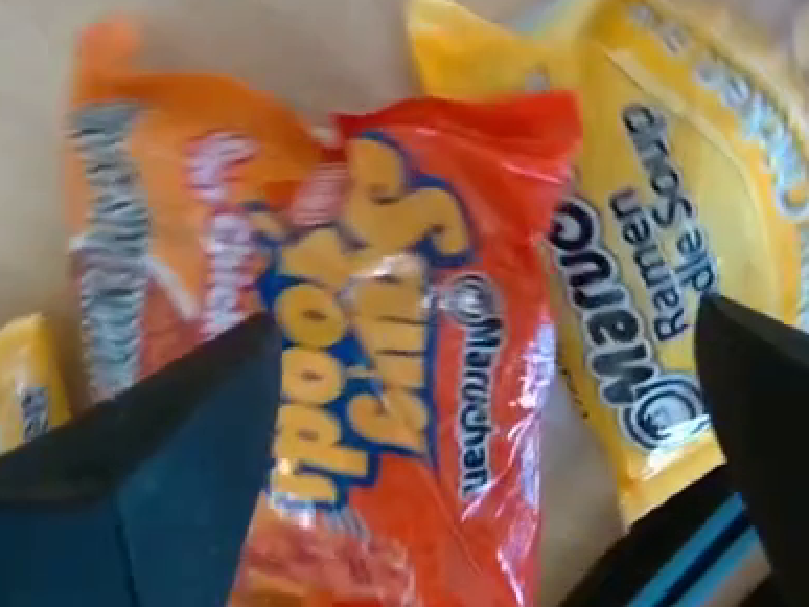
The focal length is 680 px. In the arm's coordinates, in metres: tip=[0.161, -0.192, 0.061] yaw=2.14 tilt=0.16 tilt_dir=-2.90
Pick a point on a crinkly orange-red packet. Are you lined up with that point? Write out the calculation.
Crinkly orange-red packet: pixel (404, 283)
Spot straight below the gripper: (460, 303)
Gap right in the image ≈ -0.012 m
Gap up in the image ≈ 0.004 m
Image right, in the arm's axes = (cos(yaw), sin(yaw)) = (cos(2.14), sin(2.14)) = (-0.539, 0.842)
Image up, in the arm's axes = (-sin(yaw), cos(yaw)) = (-0.842, -0.539)
Move = gap right × image right + gap up × image up = -0.012 × (-0.539, 0.842) + 0.004 × (-0.842, -0.539) = (0.003, -0.012) m
Target = tip + move = (0.161, -0.192) + (0.003, -0.012) = (0.164, -0.204) m
Length of the move = √(0.003² + (-0.012)²) = 0.012 m
Lined up (within 0.02 m)? 0.012 < 0.02, so yes
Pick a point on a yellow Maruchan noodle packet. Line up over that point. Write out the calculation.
Yellow Maruchan noodle packet: pixel (789, 176)
Spot straight below the gripper: (460, 303)
Gap right in the image ≈ 0.075 m
Gap up in the image ≈ 0.022 m
Image right, in the arm's axes = (cos(yaw), sin(yaw)) = (cos(2.14), sin(2.14)) = (-0.539, 0.842)
Image up, in the arm's axes = (-sin(yaw), cos(yaw)) = (-0.842, -0.539)
Move = gap right × image right + gap up × image up = 0.075 × (-0.539, 0.842) + 0.022 × (-0.842, -0.539) = (-0.059, 0.051) m
Target = tip + move = (0.161, -0.192) + (-0.059, 0.051) = (0.102, -0.141) m
Length of the move = √((-0.059)² + 0.051²) = 0.078 m
Lined up before the move (within 0.02 m)? 0.078 ≥ 0.02, so no
